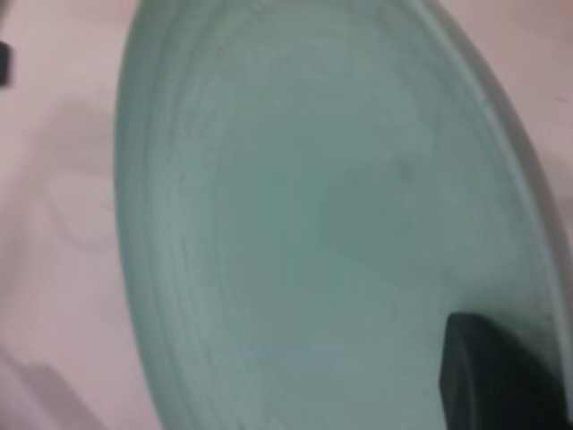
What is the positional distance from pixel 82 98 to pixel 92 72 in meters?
0.027

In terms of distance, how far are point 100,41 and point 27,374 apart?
30.5 centimetres

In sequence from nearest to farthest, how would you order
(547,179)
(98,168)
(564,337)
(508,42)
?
(564,337), (547,179), (508,42), (98,168)

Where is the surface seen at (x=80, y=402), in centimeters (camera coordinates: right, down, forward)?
(-15.0, 13.6, 40.8)

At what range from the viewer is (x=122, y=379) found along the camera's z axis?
0.386 m

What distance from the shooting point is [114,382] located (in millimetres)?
390

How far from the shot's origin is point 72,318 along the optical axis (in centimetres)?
44.0

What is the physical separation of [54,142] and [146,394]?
0.283m

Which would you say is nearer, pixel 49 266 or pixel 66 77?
pixel 49 266

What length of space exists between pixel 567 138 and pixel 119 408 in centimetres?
32.2

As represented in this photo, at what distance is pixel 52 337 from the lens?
1.476 ft

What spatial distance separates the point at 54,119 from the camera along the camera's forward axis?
1.772 ft

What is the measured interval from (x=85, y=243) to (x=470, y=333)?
40.0cm

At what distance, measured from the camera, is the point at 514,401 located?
9.0cm

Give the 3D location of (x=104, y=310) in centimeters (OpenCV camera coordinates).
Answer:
(-13.5, 6.9, 41.8)

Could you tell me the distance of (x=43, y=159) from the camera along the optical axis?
53.5cm

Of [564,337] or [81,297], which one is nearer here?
[564,337]

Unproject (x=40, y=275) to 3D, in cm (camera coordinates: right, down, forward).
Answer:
(-21.3, 4.9, 48.6)

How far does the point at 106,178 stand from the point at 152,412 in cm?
19.9

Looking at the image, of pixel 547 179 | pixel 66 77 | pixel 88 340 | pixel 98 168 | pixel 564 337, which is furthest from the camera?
pixel 66 77

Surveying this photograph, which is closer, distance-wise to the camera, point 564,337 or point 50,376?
point 564,337

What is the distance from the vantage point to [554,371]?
0.361 feet

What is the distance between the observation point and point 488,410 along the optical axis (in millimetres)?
87
